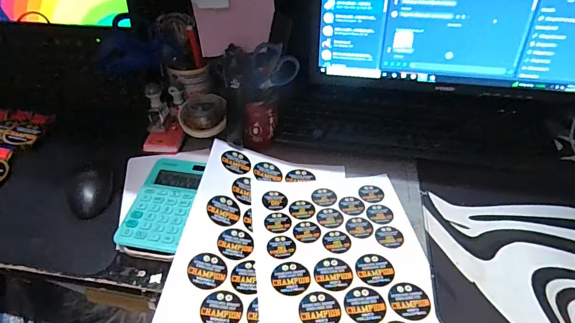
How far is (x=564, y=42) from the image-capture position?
1.818ft

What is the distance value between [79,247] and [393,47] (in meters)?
0.526

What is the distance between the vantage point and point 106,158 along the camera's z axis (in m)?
0.608

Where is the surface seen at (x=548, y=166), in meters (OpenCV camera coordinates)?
(0.411, 0.008, 0.613)

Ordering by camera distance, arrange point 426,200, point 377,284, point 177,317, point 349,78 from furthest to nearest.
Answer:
1. point 349,78
2. point 426,200
3. point 377,284
4. point 177,317

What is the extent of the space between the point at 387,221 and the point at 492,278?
0.140 metres

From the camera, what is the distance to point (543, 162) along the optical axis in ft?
2.030

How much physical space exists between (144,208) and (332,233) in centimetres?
24.8

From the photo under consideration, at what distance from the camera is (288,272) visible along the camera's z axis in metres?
0.467

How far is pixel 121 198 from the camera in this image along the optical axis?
56.0cm

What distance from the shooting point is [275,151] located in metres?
0.628

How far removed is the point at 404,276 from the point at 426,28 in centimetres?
36.3

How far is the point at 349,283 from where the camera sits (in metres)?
0.458

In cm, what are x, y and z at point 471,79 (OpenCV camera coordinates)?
(28.8, -12.9, 60.9)

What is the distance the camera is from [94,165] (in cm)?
59.6

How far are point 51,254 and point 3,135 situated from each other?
1.011ft

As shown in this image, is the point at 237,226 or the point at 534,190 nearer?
the point at 237,226

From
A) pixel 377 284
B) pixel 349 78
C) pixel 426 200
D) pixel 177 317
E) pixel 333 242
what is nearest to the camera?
pixel 177 317

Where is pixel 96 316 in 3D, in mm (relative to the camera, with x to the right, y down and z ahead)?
(-329, 267, 672)

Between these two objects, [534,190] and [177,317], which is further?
[534,190]

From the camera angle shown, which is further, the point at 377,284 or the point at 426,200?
the point at 426,200

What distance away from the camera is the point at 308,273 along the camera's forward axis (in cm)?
46.6

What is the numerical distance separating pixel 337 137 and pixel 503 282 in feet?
1.021
